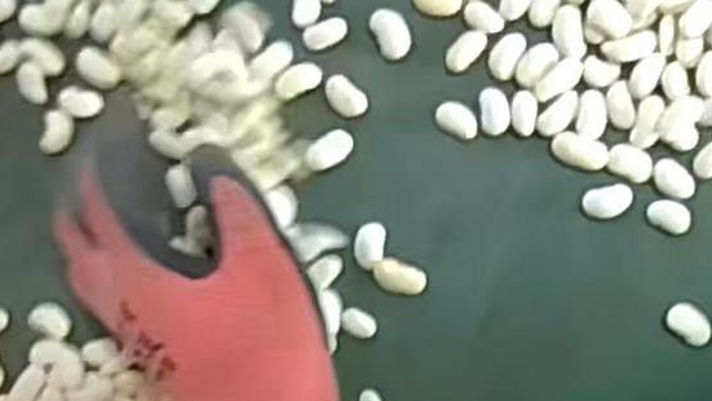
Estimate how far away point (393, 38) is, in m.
0.435
